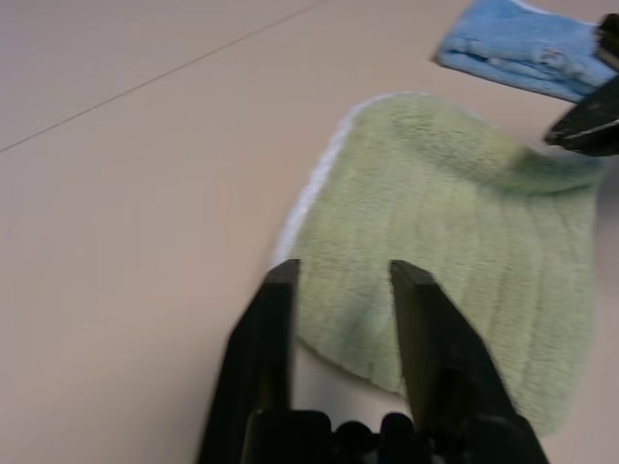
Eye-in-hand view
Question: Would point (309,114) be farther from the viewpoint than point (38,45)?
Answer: nope

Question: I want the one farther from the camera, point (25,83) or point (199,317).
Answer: point (25,83)

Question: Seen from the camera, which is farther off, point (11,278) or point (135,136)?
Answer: point (135,136)

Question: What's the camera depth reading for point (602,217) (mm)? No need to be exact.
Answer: around 241 mm

